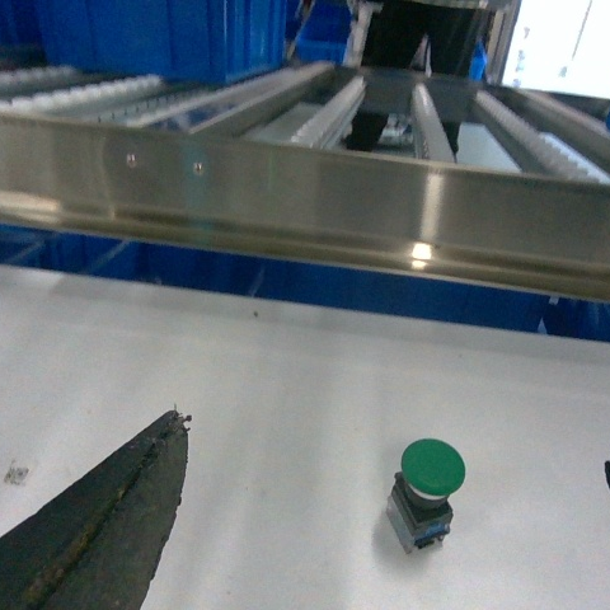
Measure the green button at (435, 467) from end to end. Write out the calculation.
Physical size ≈ 3.7 cm
Opposite edges: (402, 467), (464, 467)
Size in the image = 464 - 402 = 62 px
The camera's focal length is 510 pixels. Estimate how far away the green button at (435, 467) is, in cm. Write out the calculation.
Depth = focal length · physical size / size in the image = 510 · 3.7 / 62 = 30.4 cm
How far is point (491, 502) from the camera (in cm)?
36.7
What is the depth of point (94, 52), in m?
0.847
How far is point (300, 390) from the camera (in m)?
0.435
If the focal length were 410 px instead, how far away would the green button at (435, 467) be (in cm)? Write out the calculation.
Depth = focal length · physical size / size in the image = 410 · 3.7 / 62 = 24.5 cm
